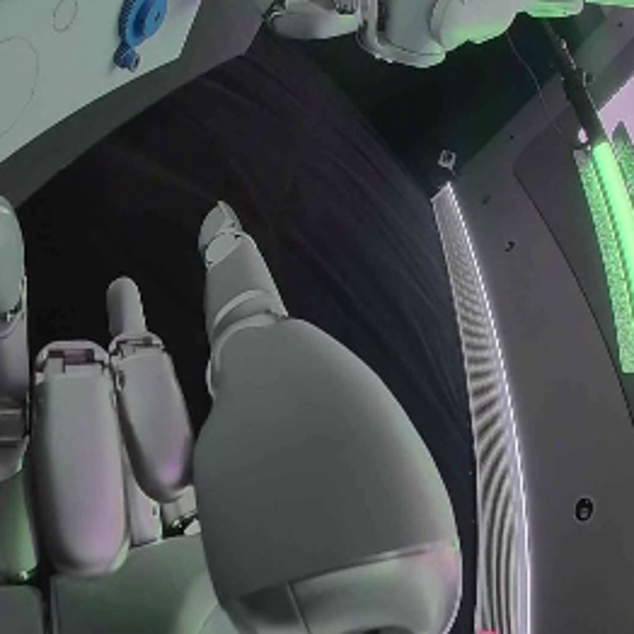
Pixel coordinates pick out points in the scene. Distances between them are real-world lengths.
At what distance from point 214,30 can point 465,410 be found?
2067 millimetres

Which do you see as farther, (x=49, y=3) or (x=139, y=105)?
(x=139, y=105)

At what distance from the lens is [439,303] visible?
2.278 meters

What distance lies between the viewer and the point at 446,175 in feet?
11.024

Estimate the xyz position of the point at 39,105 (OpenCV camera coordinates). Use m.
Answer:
(-0.204, -0.143, 0.173)

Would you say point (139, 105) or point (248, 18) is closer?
point (139, 105)

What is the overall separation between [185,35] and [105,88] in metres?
0.169

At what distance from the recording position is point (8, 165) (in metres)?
0.179

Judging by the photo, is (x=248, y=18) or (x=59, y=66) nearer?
(x=59, y=66)

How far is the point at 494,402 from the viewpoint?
6.591 ft

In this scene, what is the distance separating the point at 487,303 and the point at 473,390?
2.016 ft

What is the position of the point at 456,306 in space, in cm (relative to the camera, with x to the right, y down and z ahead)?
(113.9, -7.9, 261.9)

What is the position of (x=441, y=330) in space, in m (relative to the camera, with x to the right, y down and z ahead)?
(0.816, 0.060, 2.111)

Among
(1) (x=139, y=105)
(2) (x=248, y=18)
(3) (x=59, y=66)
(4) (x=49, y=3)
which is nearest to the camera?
(4) (x=49, y=3)

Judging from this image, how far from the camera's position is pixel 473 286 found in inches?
102.78

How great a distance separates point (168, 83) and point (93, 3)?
0.982 ft

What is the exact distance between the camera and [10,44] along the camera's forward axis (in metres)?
0.113

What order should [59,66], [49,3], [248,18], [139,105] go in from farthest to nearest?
[248,18] > [139,105] > [59,66] > [49,3]

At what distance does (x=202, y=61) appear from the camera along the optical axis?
1.700 feet

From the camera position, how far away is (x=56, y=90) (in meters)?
0.184

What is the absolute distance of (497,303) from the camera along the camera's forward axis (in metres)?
2.382

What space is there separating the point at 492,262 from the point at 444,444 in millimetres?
1528

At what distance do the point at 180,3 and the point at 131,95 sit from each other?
11.8 centimetres
